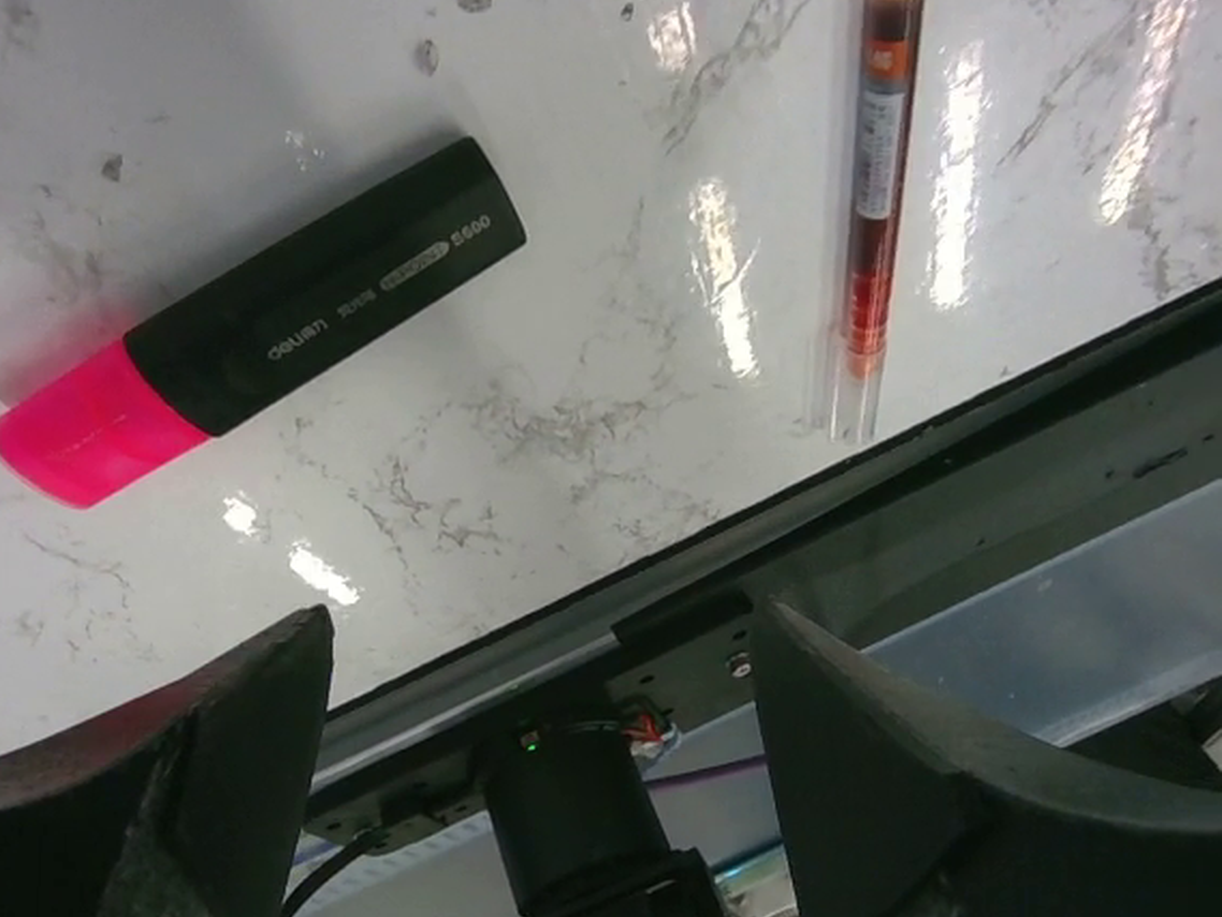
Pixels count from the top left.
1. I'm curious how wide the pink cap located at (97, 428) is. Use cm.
Around 3.0 centimetres
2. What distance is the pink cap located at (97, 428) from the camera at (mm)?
Around 153 millimetres
